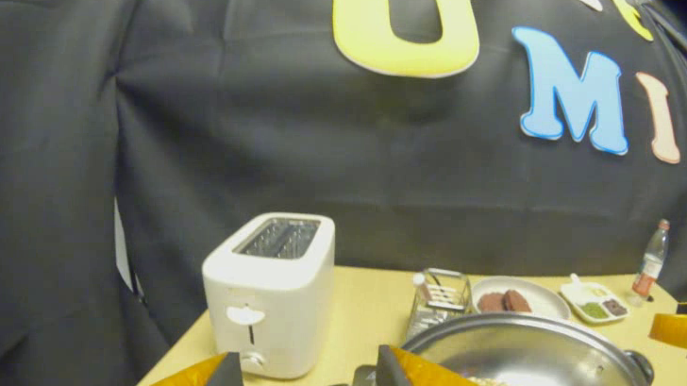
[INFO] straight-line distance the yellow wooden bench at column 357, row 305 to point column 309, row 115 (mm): 446
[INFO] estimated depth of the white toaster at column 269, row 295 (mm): 288
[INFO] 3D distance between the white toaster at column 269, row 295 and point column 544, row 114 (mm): 704
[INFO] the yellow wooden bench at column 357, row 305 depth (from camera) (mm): 563
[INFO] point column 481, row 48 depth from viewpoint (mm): 541
